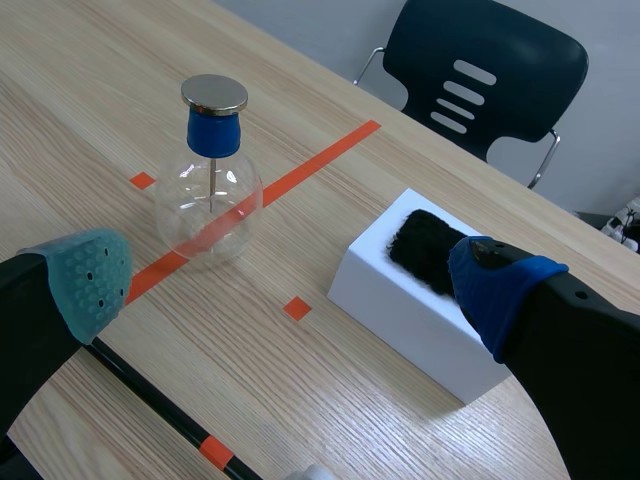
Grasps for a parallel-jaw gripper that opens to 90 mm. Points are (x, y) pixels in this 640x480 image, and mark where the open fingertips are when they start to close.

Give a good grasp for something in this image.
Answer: [[174, 132], [252, 138]]

